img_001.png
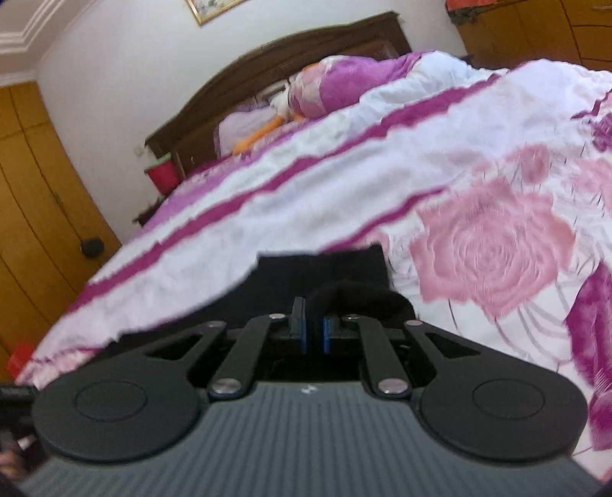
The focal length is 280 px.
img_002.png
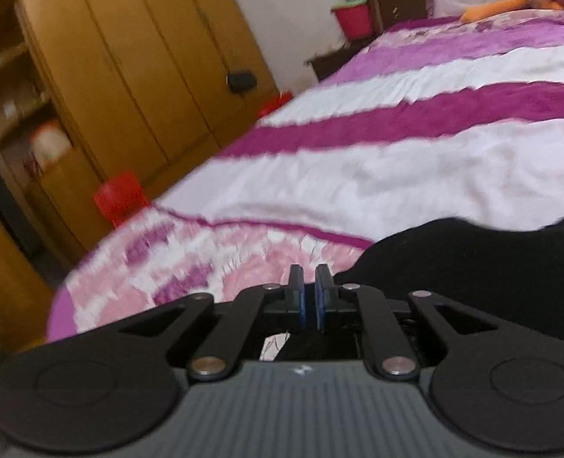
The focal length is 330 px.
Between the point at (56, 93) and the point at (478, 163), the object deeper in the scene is the point at (56, 93).
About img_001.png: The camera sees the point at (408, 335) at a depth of 0.3 ft.
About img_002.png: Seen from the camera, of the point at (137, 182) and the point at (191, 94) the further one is the point at (191, 94).
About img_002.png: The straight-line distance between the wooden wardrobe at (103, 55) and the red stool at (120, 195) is 2.9 ft.
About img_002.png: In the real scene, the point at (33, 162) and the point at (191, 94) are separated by 3.8 ft, point to point.
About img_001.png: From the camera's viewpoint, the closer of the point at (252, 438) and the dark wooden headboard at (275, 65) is the point at (252, 438).
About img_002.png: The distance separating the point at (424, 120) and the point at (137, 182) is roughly 5.3 ft.
